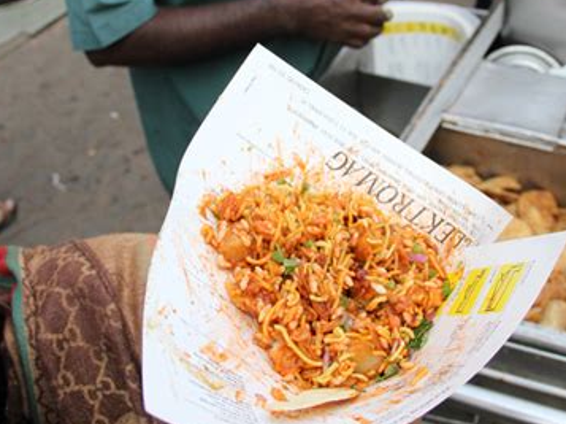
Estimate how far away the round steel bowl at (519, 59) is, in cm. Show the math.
Endpoints: (489, 53), (559, 68)
True size ~ 24.2 cm
Apparent size = sqrt((559 - 489)**2 + (68 - 53)**2) = 72 px
Focal length ~ 790 px
Distance = focal length * true size / apparent size = 790 * 24.2 / 72 = 265.5 cm
